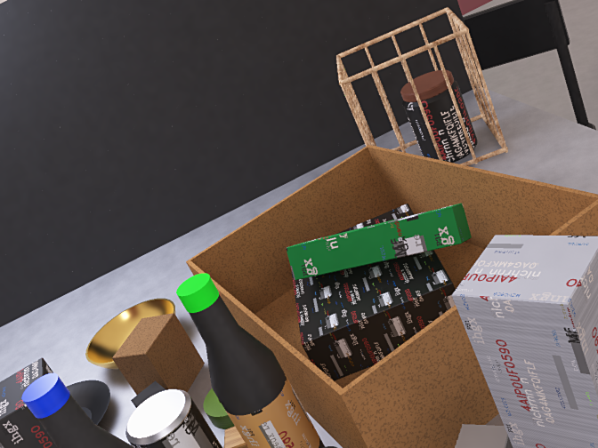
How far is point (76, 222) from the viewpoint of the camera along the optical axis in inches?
50.11

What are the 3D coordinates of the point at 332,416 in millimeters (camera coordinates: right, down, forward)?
(30, 172, 634)

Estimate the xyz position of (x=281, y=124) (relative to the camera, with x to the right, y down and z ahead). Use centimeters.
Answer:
(-3.2, -18.2, 129.1)

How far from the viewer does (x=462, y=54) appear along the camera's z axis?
1.161 meters

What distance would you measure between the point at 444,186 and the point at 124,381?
0.495 meters

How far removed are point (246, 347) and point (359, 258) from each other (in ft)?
0.778

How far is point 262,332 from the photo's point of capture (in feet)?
2.315

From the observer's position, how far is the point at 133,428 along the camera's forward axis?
626 mm

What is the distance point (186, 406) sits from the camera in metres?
0.625

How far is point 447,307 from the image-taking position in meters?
0.736

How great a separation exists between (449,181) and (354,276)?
0.162 meters

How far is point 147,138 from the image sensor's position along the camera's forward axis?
4.092 feet

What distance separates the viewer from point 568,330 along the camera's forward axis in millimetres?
428

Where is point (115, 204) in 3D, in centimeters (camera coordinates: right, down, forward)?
(-33.3, -3.6, 127.6)

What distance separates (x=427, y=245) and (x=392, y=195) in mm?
258

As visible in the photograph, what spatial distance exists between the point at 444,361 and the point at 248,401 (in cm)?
16.6

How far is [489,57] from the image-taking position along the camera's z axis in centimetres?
197.5

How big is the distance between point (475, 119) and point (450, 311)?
69.0cm
